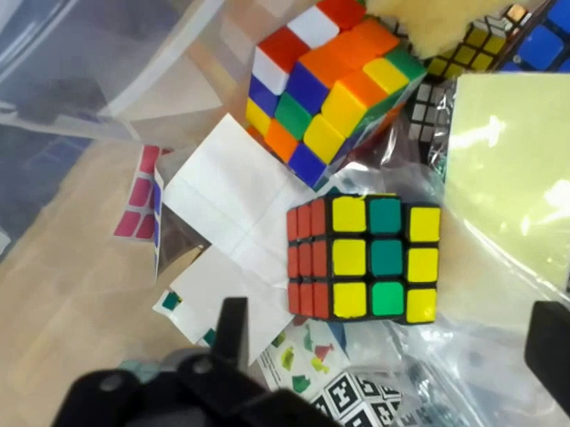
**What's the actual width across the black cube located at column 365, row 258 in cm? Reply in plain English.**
7.3 centimetres wide.

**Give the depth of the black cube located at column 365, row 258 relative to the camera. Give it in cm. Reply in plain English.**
About 22.5 centimetres from the camera.

